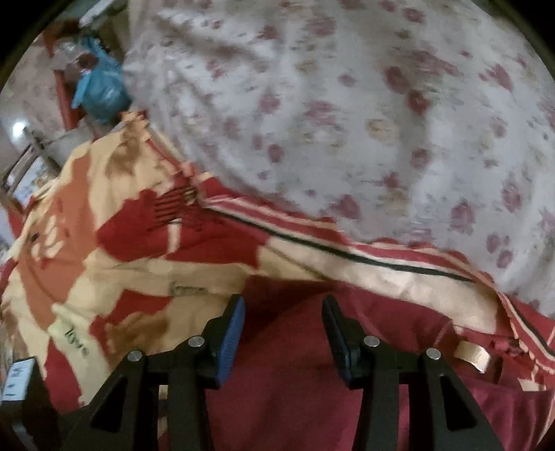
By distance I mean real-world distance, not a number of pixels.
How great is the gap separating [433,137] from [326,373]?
0.193m

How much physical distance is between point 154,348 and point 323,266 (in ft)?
0.608

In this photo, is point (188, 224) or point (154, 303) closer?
point (154, 303)

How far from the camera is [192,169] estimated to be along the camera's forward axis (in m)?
0.247

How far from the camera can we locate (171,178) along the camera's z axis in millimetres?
279

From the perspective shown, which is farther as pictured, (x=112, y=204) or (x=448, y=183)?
(x=112, y=204)

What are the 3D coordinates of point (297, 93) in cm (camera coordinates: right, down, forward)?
(1.9, -15.3, 17.6)

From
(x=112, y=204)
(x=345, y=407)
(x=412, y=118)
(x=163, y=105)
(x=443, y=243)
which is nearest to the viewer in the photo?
(x=345, y=407)

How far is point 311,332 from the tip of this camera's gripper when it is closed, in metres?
0.036

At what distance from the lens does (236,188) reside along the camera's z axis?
255mm

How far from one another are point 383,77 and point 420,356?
0.202 m

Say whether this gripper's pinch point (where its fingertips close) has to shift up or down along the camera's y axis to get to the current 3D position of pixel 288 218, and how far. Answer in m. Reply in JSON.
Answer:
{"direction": "up", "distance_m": 0.067}

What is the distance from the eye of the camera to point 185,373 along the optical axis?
0.182ft

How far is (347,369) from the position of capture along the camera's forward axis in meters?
0.063

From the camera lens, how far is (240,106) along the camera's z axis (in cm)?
21.0

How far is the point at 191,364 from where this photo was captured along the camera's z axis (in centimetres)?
6.0

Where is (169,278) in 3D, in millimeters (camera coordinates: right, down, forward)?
(-126, 37, 219)

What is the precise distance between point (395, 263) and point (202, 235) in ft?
0.709

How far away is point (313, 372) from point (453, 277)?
154 mm

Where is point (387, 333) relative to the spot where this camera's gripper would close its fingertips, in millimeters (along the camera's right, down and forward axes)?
(89, 36, 21)

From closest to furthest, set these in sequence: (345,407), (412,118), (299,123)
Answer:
(345,407), (412,118), (299,123)

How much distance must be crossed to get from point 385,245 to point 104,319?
0.331 meters

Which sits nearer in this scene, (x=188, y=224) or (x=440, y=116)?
(x=440, y=116)

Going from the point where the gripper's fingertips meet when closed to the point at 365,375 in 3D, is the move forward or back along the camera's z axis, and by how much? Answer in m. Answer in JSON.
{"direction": "back", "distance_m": 0.070}

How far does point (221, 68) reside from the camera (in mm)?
210

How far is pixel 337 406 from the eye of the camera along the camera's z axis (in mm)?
98

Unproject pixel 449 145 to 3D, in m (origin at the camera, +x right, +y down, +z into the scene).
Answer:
(0.137, -0.080, 0.117)
